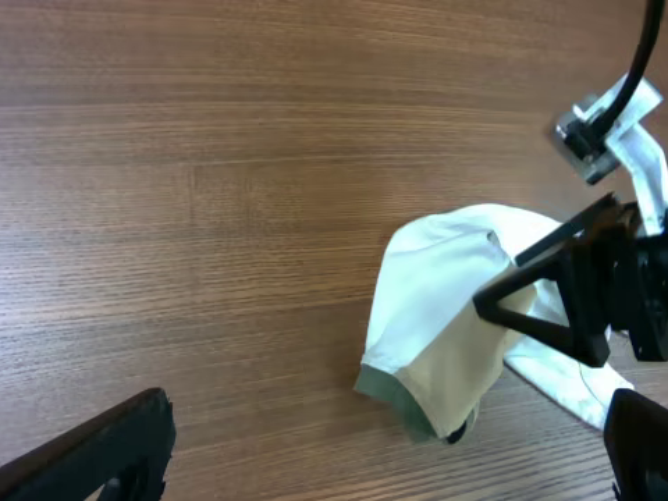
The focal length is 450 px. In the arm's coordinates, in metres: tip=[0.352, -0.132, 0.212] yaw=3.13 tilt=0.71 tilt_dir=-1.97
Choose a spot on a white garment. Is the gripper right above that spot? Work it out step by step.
White garment: pixel (434, 345)
Spot straight below the gripper: (287, 362)
Gap right in the image: about 0.093 m
Gap up in the image: about 0.012 m
Image right, in the arm's axes = (cos(yaw), sin(yaw)) = (cos(3.13), sin(3.13)) = (-1.000, 0.012)
Image up, in the arm's axes = (-sin(yaw), cos(yaw)) = (-0.012, -1.000)
Move = gap right * image right + gap up * image up = 0.093 * (-1.000, 0.012) + 0.012 * (-0.012, -1.000) = (-0.093, -0.011) m
Target = tip + move = (0.352, -0.132) + (-0.093, -0.011) = (0.259, -0.143) m
Length of the move = sqrt((-0.093)^2 + (-0.011)^2) = 0.094 m
Lined up (within 0.02 m)? 0.094 >= 0.02, so no
